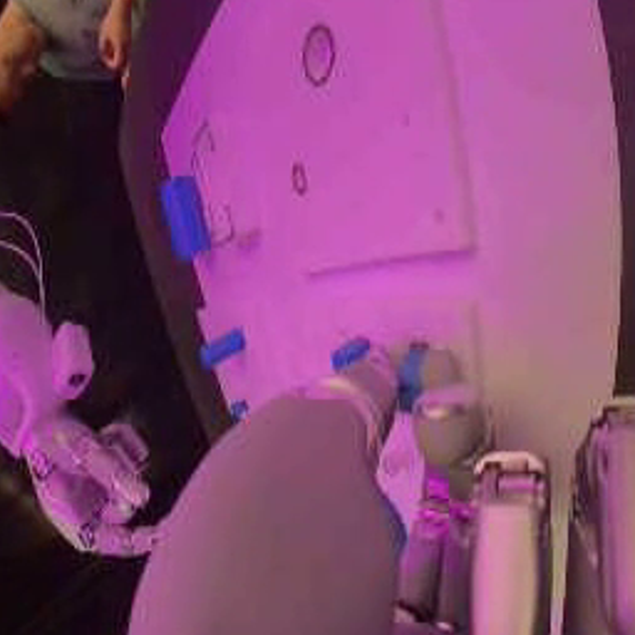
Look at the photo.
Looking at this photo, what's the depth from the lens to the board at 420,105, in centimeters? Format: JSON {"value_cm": 11.3}
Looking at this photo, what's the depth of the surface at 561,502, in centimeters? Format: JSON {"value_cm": 10.2}
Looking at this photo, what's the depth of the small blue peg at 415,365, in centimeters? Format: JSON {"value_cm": 12.9}
